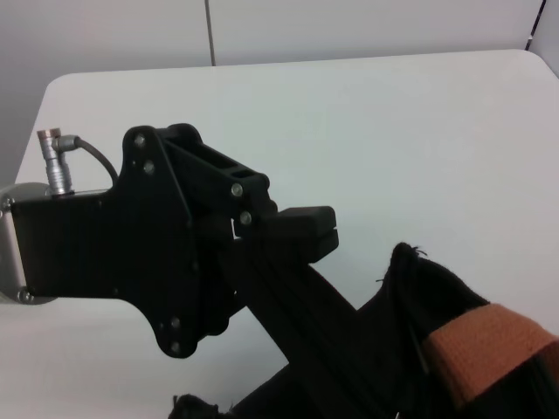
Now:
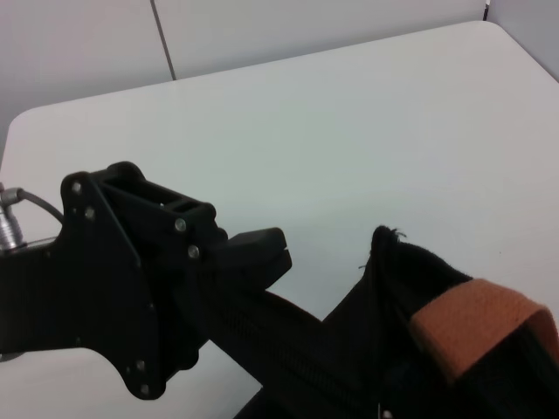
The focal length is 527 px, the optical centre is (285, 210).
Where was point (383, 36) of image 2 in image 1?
[425, 52]
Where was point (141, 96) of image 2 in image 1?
[179, 77]
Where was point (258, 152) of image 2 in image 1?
[287, 146]
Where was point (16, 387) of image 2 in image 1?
[24, 337]
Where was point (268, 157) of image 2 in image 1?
[296, 153]
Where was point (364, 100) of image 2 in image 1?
[398, 111]
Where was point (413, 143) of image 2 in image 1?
[441, 160]
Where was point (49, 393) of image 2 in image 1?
[56, 348]
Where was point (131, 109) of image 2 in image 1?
[169, 88]
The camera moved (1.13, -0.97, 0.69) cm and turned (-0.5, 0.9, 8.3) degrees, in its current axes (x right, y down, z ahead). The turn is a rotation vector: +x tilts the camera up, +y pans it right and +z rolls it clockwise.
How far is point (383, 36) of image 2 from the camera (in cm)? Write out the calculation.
Match in image 1: (425, 52)
Lens distortion: small
With the camera's turn undone = (425, 52) rotated by (0.5, -0.9, -8.3) degrees = (392, 30)
Disparity in x = 392 - 383 = 9 px, too small to triangulate
Depth ~ 67.4 cm
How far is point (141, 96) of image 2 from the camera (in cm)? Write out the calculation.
Match in image 1: (179, 77)
Lens distortion: small
With the camera's turn undone = (179, 77) rotated by (0.5, -0.9, -8.3) degrees = (152, 89)
Disparity in x = 152 - 141 = 11 px
Pixels from centre = 152 - 285 = -133 px
Depth = (focal length * move right - pixels from centre * move ahead) / disparity = (527 * 1.13 - (-133) * 0.69) / 11 = (595.51 - (-91.77)) / 11 = 687.28 / 11 = 62.5 cm
